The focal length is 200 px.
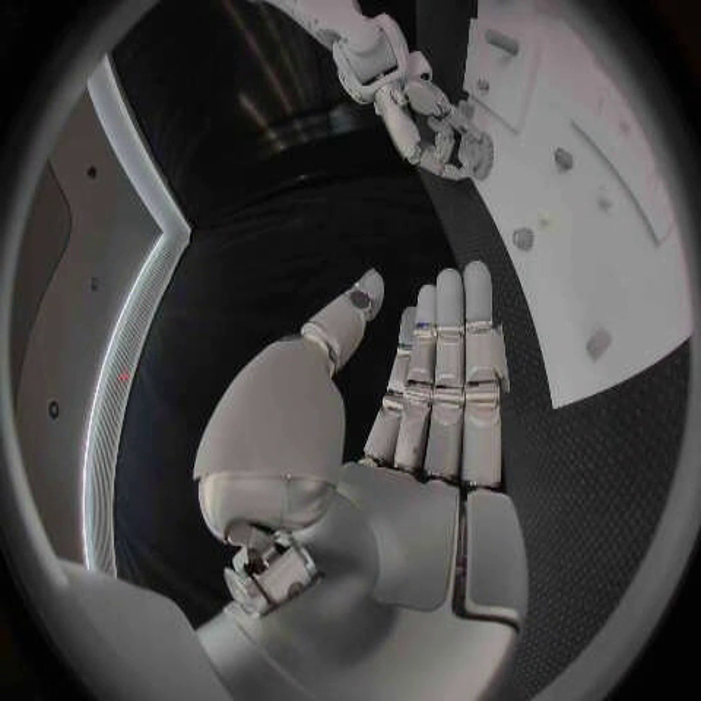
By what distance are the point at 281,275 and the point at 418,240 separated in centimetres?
68.6

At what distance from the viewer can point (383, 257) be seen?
2.796 feet

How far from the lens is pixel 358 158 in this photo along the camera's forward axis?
3.540 feet

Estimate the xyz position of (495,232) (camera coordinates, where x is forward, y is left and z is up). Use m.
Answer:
(0.235, -0.216, 0.144)

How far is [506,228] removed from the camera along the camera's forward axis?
207 millimetres

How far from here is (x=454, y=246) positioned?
412 millimetres

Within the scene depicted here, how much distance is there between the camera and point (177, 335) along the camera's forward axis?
0.96 meters

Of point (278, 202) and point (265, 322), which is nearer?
point (265, 322)

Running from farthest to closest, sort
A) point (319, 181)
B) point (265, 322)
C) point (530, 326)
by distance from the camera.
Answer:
point (319, 181) → point (265, 322) → point (530, 326)

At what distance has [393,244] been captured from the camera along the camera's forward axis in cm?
87.1

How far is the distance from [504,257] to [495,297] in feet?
0.18

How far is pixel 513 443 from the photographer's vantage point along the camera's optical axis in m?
0.23

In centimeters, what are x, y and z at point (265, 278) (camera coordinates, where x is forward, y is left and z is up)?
(95.0, 46.2, 30.8)

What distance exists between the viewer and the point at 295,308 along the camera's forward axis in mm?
837

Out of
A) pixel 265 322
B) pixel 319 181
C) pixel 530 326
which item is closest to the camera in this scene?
pixel 530 326

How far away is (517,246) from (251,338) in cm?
92.4

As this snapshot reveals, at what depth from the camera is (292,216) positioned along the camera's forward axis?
110.9 centimetres

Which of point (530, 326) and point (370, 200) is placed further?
point (370, 200)

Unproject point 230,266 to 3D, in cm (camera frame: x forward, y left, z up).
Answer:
(106.0, 77.5, 42.8)

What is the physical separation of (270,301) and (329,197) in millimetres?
677

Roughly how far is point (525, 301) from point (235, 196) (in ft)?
6.01

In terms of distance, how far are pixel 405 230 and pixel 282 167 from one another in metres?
0.98

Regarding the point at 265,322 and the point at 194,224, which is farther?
the point at 194,224
